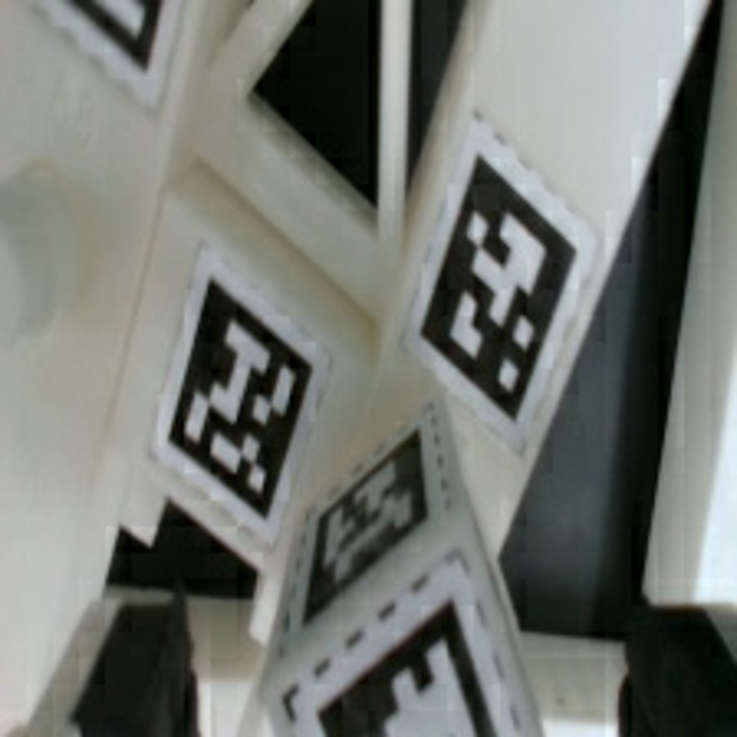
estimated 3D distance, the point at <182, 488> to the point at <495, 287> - 60 mm
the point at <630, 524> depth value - 207 mm
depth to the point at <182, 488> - 96 mm
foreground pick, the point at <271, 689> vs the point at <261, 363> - the point at <271, 689>
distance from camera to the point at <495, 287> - 89 mm
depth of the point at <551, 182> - 86 mm
